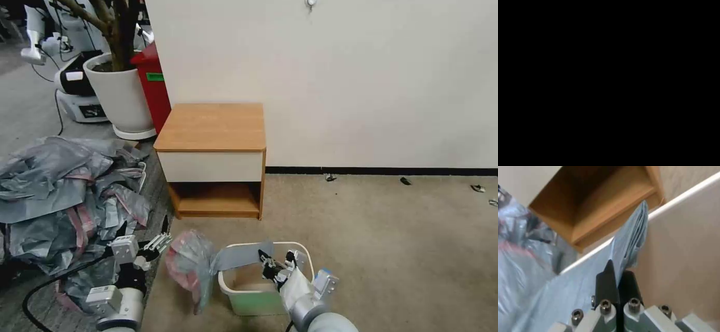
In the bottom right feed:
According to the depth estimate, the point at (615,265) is 130 mm from the camera.
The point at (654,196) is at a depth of 513 mm.
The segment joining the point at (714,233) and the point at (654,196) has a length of 355 mm.
